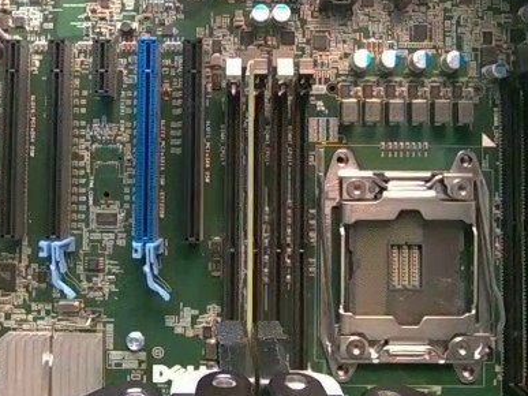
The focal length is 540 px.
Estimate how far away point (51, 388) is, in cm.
23.6
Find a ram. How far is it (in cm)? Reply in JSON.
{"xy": [248, 206], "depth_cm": 23.9}
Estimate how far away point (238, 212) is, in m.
0.24
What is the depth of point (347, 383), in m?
0.24
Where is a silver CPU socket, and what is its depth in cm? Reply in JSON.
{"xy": [409, 262], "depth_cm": 24.0}
